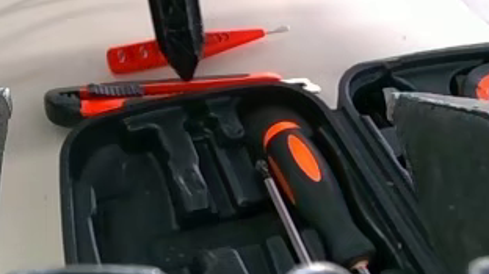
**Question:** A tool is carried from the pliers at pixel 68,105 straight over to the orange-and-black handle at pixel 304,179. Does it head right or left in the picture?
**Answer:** Right

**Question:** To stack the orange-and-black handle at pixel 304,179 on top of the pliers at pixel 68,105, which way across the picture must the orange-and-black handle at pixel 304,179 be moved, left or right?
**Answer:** Left

